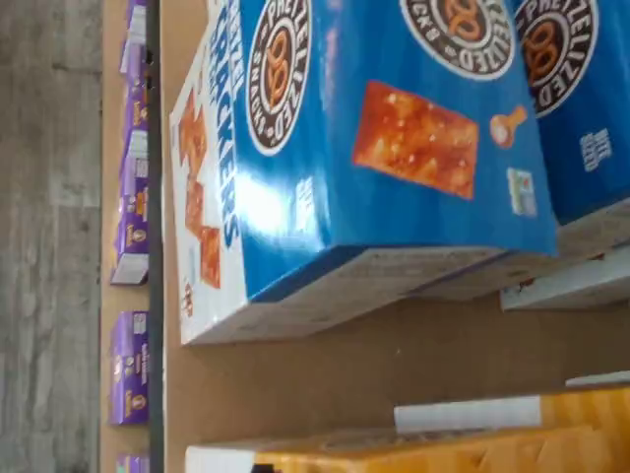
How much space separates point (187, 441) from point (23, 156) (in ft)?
2.847

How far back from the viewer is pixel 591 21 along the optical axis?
0.223 metres

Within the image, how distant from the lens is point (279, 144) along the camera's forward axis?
186 millimetres

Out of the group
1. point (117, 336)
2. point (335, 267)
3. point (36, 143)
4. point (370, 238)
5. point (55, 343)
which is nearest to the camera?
point (370, 238)

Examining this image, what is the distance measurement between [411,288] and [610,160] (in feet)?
0.272

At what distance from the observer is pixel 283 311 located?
24.1 cm

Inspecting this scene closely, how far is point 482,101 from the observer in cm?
16.7

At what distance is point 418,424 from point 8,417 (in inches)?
31.09

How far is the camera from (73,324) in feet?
3.196

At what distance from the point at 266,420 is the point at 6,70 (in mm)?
977

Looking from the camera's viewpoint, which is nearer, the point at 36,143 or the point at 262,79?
the point at 262,79

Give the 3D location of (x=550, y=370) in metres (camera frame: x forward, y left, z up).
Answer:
(0.416, -0.159, -0.085)

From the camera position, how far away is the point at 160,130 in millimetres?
380

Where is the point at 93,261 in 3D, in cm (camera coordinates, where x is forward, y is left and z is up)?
(101.3, 39.1, -2.4)

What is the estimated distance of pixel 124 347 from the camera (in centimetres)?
74.3

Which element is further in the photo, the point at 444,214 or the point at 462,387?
the point at 462,387

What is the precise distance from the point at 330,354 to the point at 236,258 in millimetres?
153

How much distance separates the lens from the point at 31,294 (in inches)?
37.88

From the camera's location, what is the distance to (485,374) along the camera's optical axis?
0.396 m

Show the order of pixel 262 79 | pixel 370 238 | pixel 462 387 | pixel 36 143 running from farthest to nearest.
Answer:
pixel 36 143 → pixel 462 387 → pixel 262 79 → pixel 370 238

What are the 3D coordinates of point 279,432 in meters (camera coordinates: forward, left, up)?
(0.335, 0.025, -0.104)

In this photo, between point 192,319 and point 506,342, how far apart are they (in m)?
0.222

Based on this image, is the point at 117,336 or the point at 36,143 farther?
the point at 36,143
